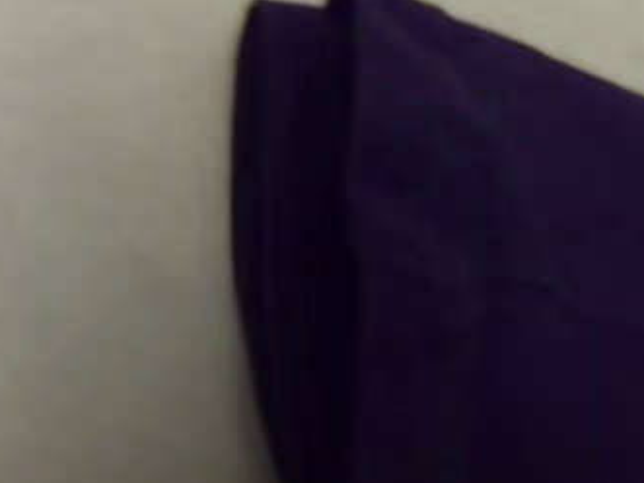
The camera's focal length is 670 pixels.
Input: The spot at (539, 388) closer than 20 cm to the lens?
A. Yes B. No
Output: A
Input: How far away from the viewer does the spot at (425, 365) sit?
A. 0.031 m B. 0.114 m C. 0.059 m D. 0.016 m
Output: B
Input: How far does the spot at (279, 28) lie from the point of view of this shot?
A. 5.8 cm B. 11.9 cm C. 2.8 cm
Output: B
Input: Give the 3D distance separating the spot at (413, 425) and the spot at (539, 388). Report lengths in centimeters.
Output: 2.8 cm
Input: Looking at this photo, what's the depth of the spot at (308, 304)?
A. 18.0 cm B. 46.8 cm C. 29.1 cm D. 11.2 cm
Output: D
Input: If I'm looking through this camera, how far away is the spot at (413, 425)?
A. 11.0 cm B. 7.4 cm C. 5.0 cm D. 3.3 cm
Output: A
